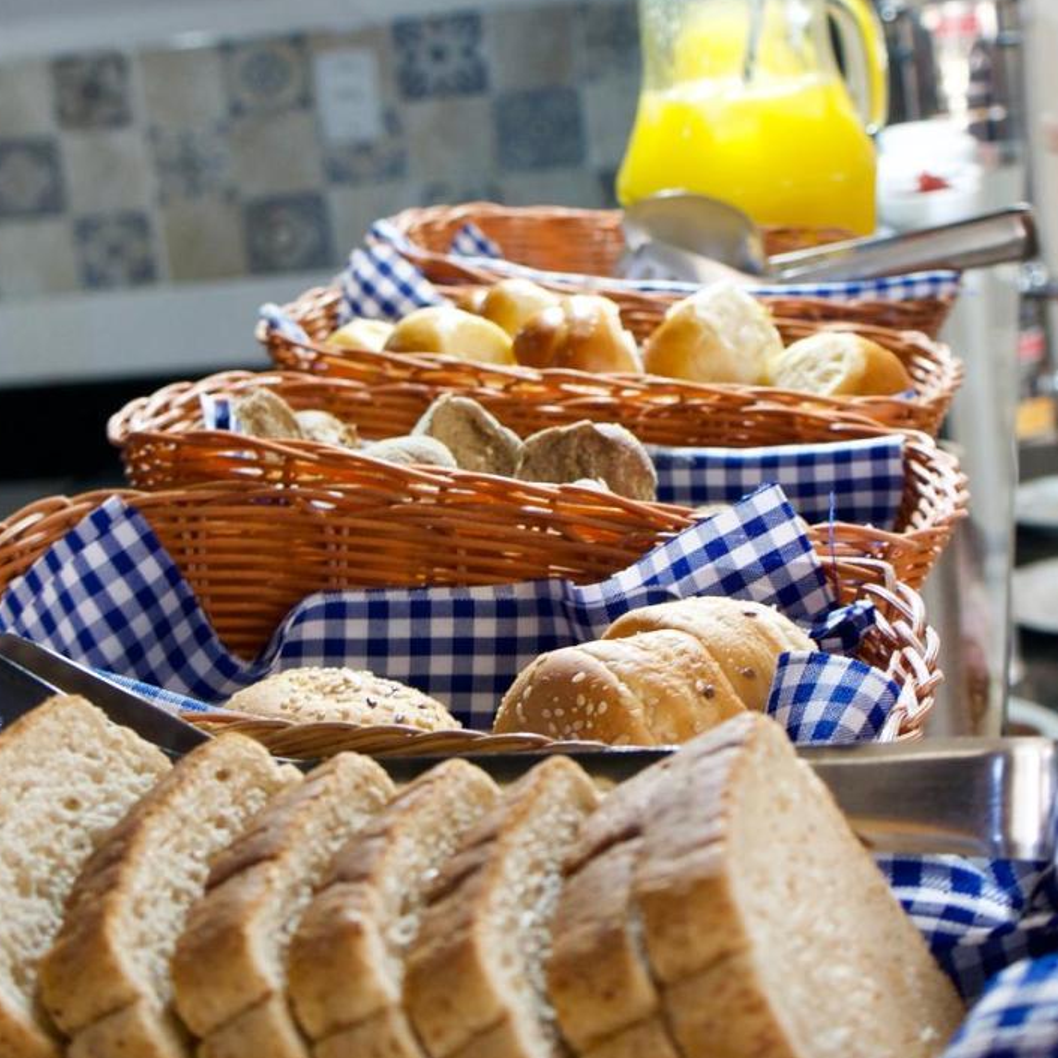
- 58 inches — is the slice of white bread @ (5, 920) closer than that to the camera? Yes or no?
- yes
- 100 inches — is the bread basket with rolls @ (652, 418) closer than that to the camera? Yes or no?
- yes
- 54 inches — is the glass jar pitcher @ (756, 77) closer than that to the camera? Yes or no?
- no
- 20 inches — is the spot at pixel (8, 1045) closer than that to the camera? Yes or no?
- no
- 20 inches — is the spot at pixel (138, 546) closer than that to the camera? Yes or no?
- no
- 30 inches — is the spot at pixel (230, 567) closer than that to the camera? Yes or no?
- no
